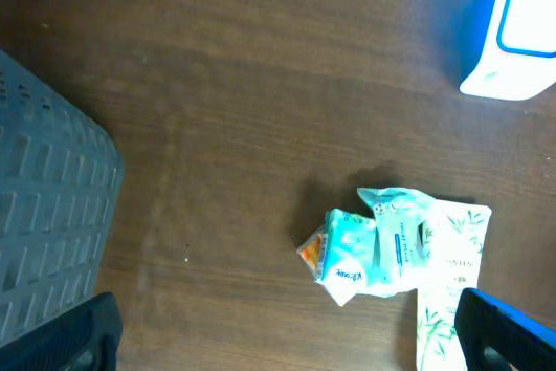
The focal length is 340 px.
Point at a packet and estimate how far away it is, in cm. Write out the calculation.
Location: (400, 204)
Edges: (396, 188), (396, 292)
Apparent size = 292 - 188 = 104 px
Actual size: about 10.9 cm
Distance from the camera = focal length * actual size / apparent size = 340 * 10.9 / 104 = 35.6 cm
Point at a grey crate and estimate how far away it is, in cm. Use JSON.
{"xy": [40, 162], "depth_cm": 22.9}
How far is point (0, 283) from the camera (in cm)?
21.4
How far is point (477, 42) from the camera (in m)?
0.375
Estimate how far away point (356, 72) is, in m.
0.406
